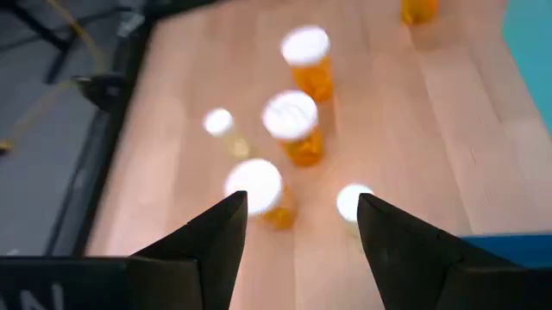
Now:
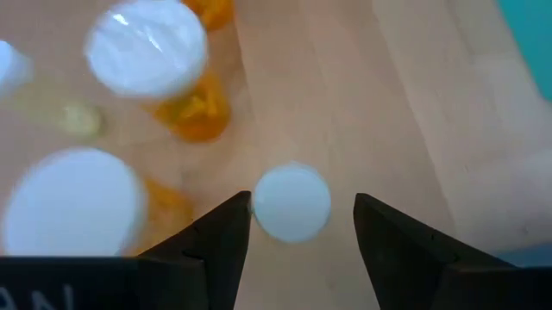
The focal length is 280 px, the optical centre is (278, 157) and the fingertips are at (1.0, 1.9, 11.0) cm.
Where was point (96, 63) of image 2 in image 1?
[266, 121]
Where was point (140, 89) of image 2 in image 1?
[283, 135]
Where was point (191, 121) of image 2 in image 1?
[301, 154]
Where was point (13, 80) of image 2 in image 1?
[227, 127]
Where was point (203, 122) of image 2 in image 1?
[308, 156]
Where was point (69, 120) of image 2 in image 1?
[235, 148]
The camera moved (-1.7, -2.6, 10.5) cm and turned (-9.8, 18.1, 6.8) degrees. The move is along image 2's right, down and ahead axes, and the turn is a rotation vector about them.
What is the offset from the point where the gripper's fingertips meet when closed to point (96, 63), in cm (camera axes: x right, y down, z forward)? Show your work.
Same point in image 1: (266, 121)
Lens distortion: small
Without the rotation = (266, 121) rotated by (9.8, -18.1, -6.8) degrees = (163, 74)
Shift in x = 163 - 96 = 67 px
Pixels from centre = 163 - 278 = -115 px
Depth = (focal length × move right - pixels from centre × move ahead) / shift = (280 × (-1.7) - (-115) × 10.5) / 67 = (-476 - (-1207.5)) / 67 = 731.5 / 67 = 10.9 cm
Right of the camera ≈ -7.2 cm
Down from the camera ≈ -3.8 cm
From the fingertips = (right, down, depth) - fingertips = (-7.2, -3.8, 10.9) - (1.0, 1.9, 11.0) = (-8.2, -5.7, -0.1) cm
Would the fingertips close on that exact spot? no
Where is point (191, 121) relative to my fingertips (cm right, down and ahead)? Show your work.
Same point in image 1: (301, 154)
Lens distortion: small, but the point shifts too little to triangulate reliably
Depth by eye ≈ 14.7 cm
Right of the camera = (x - centre x) × depth / focal length = (191 - 278) × 14.7 / 280 = -4.6 cm
Down from the camera = (y - centre y) × depth / focal length = (121 - 157) × 14.7 / 280 = -1.9 cm
From the fingertips = (right, down, depth) - fingertips = (-4.6, -1.9, 14.7) - (1.0, 1.9, 11.0) = (-5.6, -3.8, 3.7) cm
Would the fingertips close on that exact spot? no
